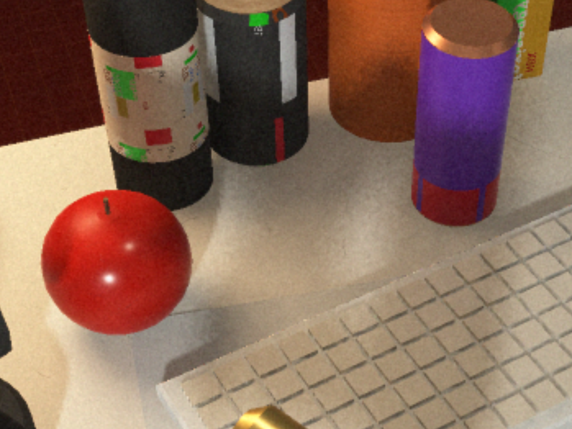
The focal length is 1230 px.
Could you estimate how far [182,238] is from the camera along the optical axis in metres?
0.668

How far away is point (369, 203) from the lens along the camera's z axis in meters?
0.762

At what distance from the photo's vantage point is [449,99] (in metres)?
0.675

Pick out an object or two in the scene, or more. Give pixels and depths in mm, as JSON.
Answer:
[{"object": "can", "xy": [463, 108], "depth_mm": 677}, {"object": "mug", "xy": [382, 23], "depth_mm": 740}, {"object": "jar", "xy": [253, 48], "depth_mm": 718}]

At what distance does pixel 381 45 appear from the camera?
29.54 inches

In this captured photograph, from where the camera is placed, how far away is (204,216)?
0.757m
